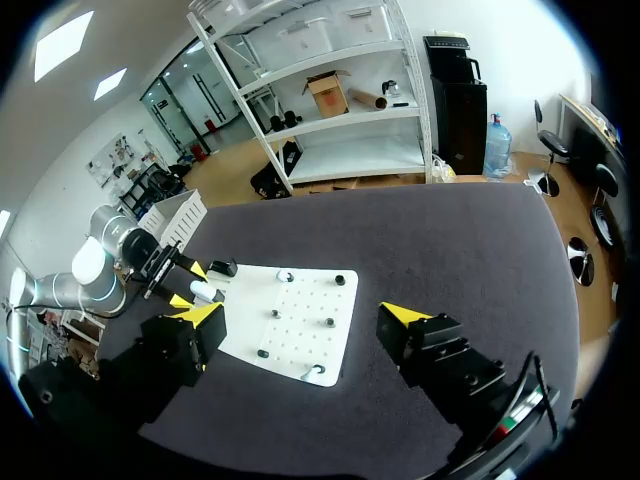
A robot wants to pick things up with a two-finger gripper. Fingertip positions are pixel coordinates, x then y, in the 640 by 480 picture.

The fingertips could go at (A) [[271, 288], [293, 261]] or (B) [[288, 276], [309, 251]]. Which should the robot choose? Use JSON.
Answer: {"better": "A", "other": "finger_hits_object"}

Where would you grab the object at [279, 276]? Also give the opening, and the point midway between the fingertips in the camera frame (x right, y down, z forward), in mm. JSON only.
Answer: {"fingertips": [[270, 283], [302, 270]], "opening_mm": 56, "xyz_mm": [-33, 68, 321]}

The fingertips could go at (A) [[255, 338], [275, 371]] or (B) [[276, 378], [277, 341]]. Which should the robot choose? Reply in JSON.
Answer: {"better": "A", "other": "misses"}

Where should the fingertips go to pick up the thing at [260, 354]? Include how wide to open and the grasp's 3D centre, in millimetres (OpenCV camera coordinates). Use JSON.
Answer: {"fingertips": [[263, 365], [266, 344]], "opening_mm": 32, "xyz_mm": [-57, 164, 247]}

